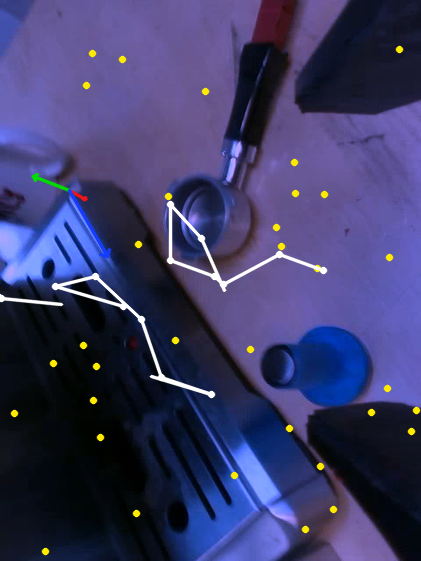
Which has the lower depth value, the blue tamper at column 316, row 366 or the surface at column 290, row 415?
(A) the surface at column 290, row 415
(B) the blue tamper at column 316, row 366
B
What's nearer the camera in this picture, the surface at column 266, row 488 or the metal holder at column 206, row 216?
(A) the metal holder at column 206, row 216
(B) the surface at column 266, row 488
B
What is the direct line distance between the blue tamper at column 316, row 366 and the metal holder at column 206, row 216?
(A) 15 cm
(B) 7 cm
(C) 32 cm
A
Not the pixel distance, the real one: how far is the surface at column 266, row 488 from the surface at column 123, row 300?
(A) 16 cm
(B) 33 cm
A
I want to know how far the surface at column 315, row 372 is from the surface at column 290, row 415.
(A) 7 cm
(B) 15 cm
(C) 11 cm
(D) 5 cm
A
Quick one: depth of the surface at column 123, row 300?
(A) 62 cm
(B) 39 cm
B
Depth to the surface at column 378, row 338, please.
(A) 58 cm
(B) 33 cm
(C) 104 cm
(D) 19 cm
B
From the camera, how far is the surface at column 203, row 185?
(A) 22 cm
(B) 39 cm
B
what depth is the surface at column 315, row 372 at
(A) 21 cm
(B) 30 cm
B
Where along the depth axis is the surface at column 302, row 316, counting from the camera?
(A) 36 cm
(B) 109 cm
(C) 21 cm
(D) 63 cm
A
